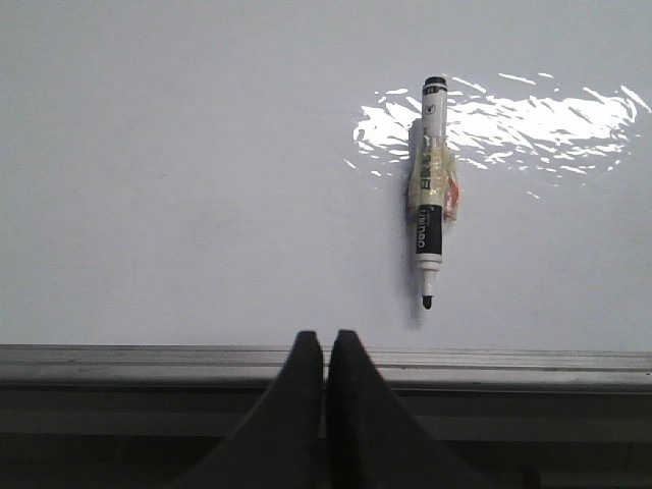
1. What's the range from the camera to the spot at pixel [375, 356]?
28cm
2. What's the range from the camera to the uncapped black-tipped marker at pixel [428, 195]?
28cm
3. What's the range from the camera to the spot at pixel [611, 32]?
35cm
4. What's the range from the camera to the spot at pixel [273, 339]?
28cm
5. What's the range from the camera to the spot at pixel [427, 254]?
27cm
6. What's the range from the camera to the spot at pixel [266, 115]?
32cm
